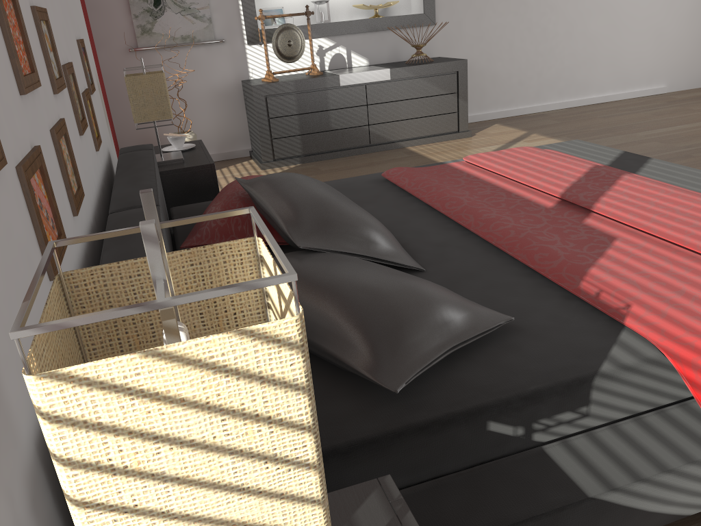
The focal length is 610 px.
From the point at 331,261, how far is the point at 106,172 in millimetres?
1271

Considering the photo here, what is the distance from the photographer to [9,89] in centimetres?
103

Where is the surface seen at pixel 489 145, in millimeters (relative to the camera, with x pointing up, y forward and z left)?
(891, 4606, -1057)

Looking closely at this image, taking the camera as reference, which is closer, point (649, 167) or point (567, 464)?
point (567, 464)

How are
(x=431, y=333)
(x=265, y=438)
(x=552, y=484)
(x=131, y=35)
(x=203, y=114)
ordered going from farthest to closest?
(x=203, y=114) → (x=131, y=35) → (x=431, y=333) → (x=552, y=484) → (x=265, y=438)

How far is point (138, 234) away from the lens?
148 centimetres

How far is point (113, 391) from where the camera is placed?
389 millimetres

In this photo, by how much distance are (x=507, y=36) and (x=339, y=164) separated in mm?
2149

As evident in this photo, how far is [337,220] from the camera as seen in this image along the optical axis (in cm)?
170

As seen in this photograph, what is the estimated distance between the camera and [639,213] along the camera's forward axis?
75.9 inches

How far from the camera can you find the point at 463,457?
3.88 feet

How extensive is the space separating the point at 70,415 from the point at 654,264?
5.21 feet

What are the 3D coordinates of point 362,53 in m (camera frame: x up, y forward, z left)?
(1.73, 5.02, -0.10)

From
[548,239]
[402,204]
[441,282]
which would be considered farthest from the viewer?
[402,204]

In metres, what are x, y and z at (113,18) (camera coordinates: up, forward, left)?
(1.77, 4.38, 1.71)

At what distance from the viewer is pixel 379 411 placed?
1.18 metres

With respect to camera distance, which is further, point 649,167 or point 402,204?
point 649,167

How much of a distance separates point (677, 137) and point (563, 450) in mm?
3867

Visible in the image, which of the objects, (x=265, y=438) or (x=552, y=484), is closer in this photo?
(x=265, y=438)

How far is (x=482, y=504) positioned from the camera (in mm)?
1099

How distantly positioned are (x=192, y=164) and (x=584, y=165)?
176cm

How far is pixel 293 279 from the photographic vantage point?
15.9 inches

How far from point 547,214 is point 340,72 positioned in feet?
9.72
